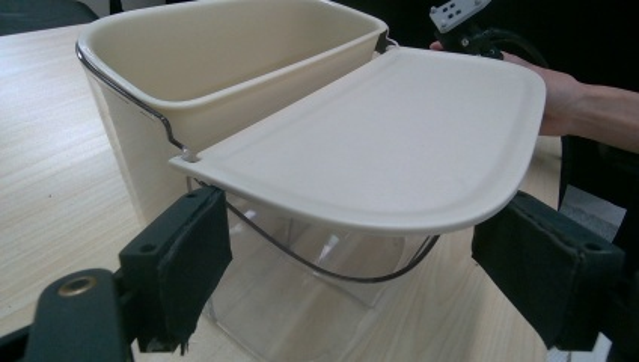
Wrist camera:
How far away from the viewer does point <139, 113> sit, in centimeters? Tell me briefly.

The depth at point <139, 113> is 10.2 cm.

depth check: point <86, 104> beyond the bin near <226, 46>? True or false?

true

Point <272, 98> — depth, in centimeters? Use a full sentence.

From where the picture was taken, point <272, 98> is about 12.0 cm away.

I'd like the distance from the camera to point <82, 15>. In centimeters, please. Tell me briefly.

From the lens, point <82, 15> is about 99.7 cm away.

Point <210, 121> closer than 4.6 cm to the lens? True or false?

false

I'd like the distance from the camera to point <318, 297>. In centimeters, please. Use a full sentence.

From the viewpoint of this photo, point <318, 297> is 21.1 cm away.

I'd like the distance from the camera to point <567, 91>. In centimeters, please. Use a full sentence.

From the viewpoint of this photo, point <567, 91> is 30.2 cm away.

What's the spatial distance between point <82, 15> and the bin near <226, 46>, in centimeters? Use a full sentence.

In the real scene, point <82, 15> and the bin near <226, 46> are separated by 114.0 cm, point to point.

